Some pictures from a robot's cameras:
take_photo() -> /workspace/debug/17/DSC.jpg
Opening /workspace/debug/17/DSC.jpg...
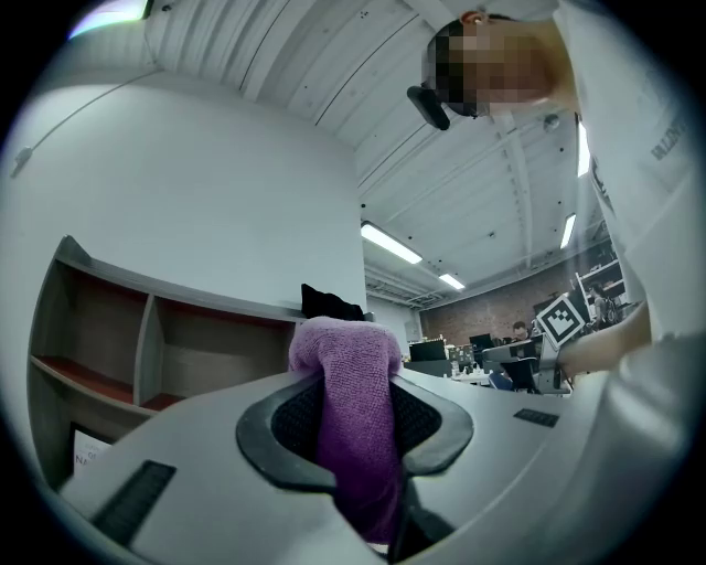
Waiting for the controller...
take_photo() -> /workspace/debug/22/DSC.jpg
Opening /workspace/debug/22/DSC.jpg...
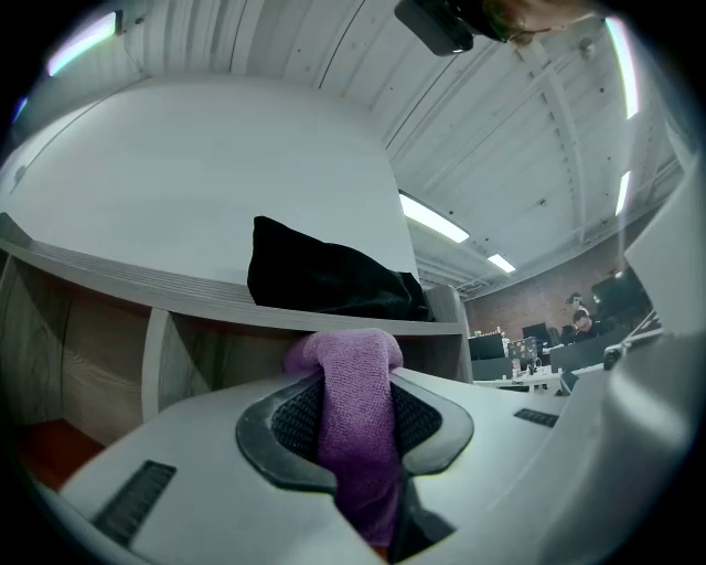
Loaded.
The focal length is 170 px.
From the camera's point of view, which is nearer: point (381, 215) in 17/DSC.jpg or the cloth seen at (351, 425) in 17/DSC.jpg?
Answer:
the cloth seen at (351, 425) in 17/DSC.jpg
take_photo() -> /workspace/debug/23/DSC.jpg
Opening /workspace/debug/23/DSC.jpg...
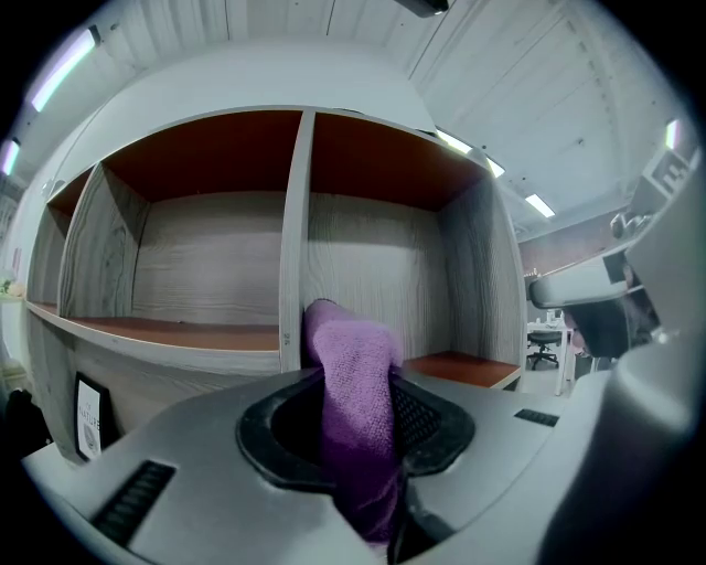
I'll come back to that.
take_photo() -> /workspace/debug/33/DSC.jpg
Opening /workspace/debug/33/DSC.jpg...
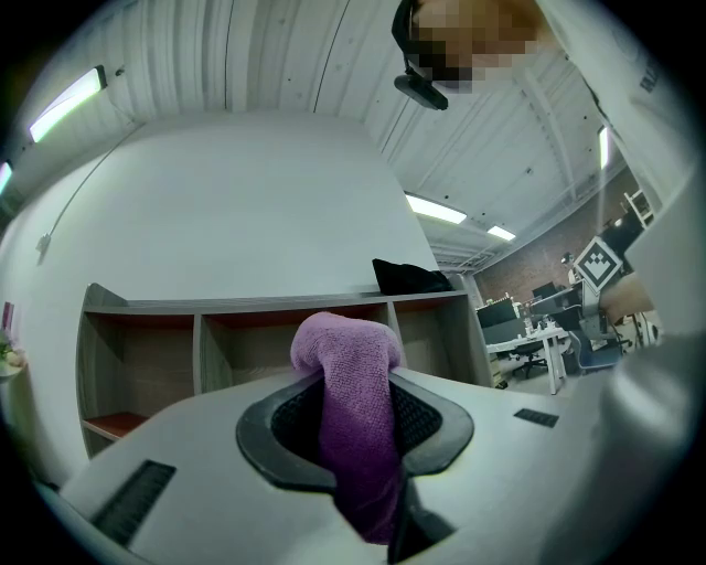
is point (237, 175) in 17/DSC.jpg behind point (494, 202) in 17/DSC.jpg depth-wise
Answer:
nope
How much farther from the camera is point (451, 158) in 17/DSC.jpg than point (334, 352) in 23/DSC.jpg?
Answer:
1.3 meters
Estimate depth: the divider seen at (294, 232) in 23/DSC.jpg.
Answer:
0.1 meters
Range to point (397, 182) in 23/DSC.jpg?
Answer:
0.2 meters
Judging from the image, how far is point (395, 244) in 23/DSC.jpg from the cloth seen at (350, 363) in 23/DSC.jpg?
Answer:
0.2 meters
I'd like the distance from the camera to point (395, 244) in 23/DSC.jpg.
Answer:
0.3 meters
